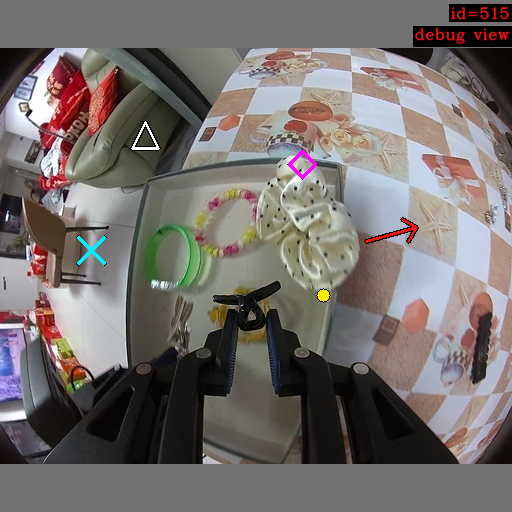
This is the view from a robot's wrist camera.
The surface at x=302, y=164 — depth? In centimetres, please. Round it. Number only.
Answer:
10
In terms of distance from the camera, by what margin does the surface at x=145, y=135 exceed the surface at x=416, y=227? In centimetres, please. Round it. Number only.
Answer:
51
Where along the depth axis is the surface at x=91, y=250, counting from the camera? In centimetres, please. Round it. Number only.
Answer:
131
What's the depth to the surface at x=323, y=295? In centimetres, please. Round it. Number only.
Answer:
16
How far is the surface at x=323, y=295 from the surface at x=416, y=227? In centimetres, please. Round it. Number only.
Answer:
11
